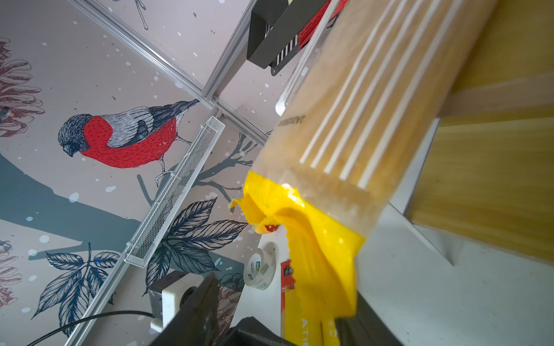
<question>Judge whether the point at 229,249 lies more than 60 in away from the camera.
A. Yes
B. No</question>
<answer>B</answer>
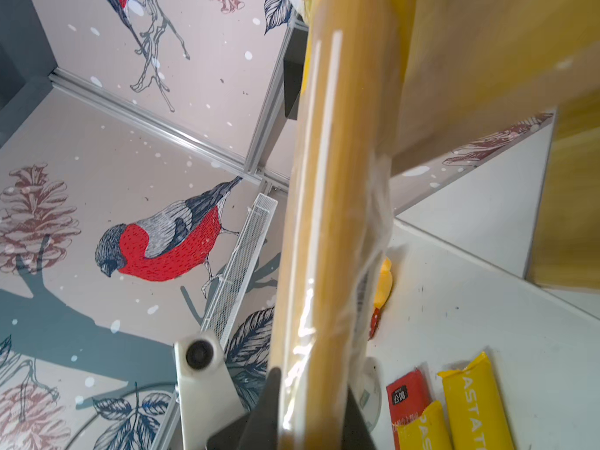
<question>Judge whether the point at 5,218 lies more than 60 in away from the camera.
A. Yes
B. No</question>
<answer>B</answer>
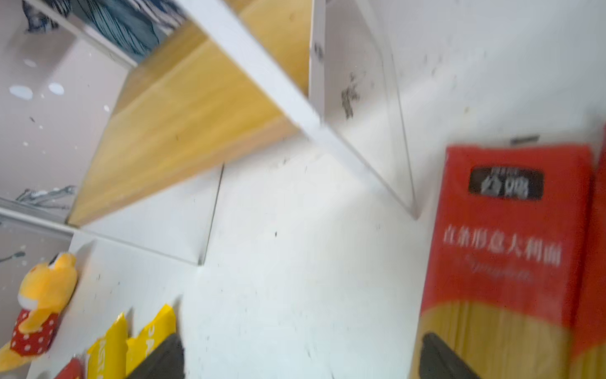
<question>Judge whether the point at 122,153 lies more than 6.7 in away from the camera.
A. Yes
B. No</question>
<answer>A</answer>
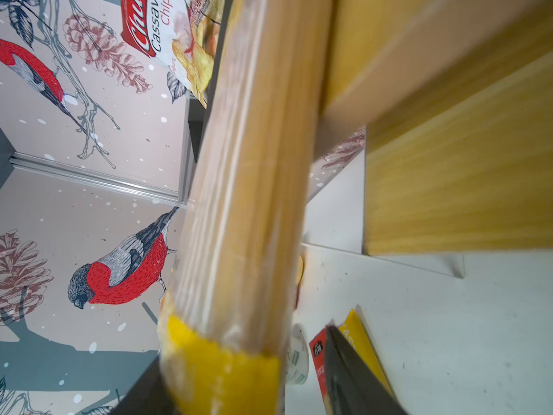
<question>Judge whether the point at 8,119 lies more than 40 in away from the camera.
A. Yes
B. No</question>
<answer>B</answer>
